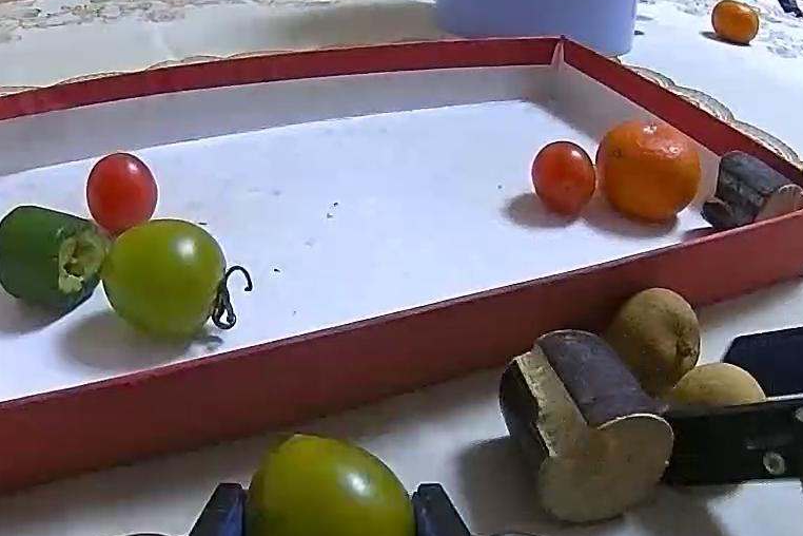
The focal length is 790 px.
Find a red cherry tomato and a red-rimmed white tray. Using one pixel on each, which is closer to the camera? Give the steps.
Red cherry tomato: at (122, 194), depth ~ 26.4 cm
Red-rimmed white tray: at (368, 180), depth ~ 31.3 cm
Compare the depths: 26.4 < 31.3
Answer: red cherry tomato
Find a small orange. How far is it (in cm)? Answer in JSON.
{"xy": [649, 166], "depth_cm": 28.3}
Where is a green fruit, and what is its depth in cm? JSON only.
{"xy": [327, 509], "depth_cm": 13.5}
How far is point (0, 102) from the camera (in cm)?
29.7
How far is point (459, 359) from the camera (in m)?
0.207
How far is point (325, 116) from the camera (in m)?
0.360
